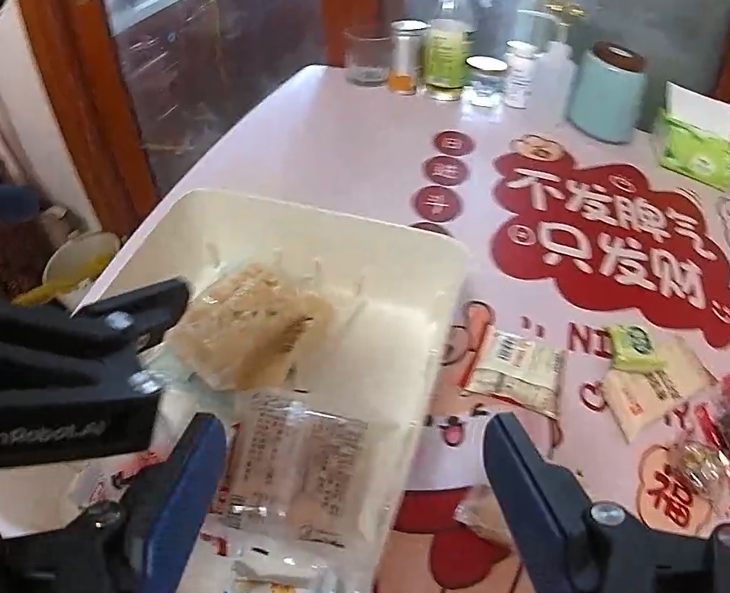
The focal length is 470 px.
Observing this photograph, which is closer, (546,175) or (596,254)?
(596,254)

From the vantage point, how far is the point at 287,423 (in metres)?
0.278

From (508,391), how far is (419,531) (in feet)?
0.409

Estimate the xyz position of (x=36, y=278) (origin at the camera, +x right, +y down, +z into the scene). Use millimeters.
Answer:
(-1016, -57, 1189)

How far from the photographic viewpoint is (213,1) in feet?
2.437

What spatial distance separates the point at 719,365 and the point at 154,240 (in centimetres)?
53.6

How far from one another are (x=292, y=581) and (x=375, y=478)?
0.092 metres

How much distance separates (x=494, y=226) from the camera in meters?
0.477

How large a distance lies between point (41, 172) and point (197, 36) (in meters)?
0.756

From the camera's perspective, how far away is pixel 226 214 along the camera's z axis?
38.9 centimetres

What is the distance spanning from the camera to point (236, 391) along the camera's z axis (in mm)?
308

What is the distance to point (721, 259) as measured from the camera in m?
0.458

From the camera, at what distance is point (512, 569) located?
0.865 feet

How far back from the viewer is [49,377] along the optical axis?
8.6 cm

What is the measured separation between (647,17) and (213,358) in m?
0.765

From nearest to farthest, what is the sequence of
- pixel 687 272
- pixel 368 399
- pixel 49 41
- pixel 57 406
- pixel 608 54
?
pixel 57 406 → pixel 368 399 → pixel 687 272 → pixel 608 54 → pixel 49 41

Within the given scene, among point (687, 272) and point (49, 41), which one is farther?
point (49, 41)

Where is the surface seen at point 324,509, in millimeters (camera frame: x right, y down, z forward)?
(-23, 125, 254)

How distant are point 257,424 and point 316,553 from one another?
0.088 m

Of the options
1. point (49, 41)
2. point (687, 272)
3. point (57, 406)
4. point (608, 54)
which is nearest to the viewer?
point (57, 406)

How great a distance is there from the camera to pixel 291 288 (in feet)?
1.146

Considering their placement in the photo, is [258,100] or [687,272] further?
[258,100]

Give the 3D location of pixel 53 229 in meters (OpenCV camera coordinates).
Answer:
(-0.971, -0.211, 1.214)
